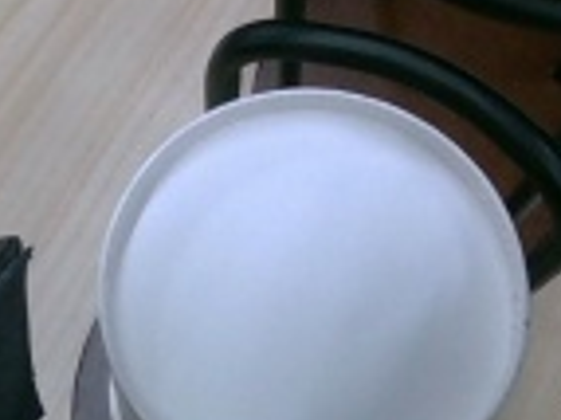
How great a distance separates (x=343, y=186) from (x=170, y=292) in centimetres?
2.7

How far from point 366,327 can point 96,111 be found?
18.1cm

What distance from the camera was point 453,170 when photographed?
0.375 feet

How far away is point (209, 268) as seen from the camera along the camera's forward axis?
0.109m

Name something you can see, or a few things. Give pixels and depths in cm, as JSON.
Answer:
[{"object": "cups", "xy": [307, 327], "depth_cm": 10.8}]

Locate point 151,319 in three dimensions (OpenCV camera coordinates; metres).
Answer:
(-0.017, 0.014, 0.107)

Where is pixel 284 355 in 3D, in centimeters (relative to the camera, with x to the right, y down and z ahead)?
(0.0, 1.8, 10.6)

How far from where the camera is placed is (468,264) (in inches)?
4.38

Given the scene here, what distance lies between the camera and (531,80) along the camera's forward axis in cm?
26.9

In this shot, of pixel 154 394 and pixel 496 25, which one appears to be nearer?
pixel 154 394

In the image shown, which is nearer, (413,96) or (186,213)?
(186,213)

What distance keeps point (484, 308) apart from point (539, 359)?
0.497 feet

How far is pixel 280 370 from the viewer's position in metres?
0.106

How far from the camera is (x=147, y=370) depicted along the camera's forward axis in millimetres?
105

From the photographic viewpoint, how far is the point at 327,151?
11.4 cm

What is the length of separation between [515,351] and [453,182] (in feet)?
0.076

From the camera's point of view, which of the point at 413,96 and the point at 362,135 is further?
the point at 413,96

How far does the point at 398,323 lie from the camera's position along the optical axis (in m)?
0.109
